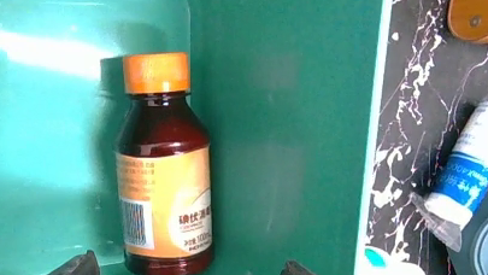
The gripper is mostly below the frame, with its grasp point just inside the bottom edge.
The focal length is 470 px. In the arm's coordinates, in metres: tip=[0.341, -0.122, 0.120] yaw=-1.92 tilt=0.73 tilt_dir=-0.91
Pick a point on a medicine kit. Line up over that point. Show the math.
Medicine kit: pixel (165, 188)
Spot straight below the gripper: (118, 211)
Offset right in the image ≈ 0.015 m
Offset up in the image ≈ 0.013 m
Image right, in the arm's axes = (cos(yaw), sin(yaw)) = (cos(-1.92), sin(-1.92)) = (-0.342, -0.940)
Image up, in the arm's axes = (-sin(yaw), cos(yaw)) = (0.940, -0.342)
Move = offset right * image right + offset up * image up = 0.015 * (-0.342, -0.940) + 0.013 * (0.940, -0.342) = (0.007, -0.019) m
Target = tip + move = (0.341, -0.122) + (0.007, -0.019) = (0.348, -0.141) m
Length of the move = sqrt(0.007^2 + (-0.019)^2) = 0.02025 m
Lined up to begin with (within 0.02 m)? 0.02025 >= 0.02, so no
